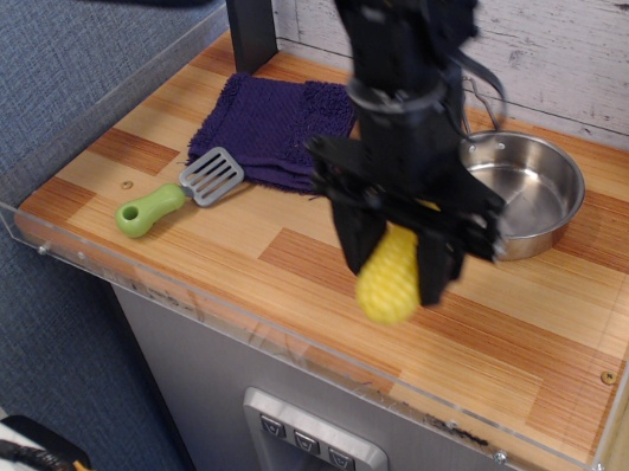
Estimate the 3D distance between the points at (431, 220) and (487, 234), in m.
0.026
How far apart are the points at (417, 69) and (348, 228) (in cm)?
9.8
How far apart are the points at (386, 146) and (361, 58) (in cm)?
4.0
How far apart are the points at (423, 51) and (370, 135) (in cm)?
4.5
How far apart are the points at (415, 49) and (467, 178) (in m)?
0.069
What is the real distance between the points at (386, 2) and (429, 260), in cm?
11.6
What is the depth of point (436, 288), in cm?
33.5
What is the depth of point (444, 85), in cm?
30.3
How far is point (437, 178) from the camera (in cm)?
31.6
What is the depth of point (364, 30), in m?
0.273
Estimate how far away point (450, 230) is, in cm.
31.1
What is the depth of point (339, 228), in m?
0.351
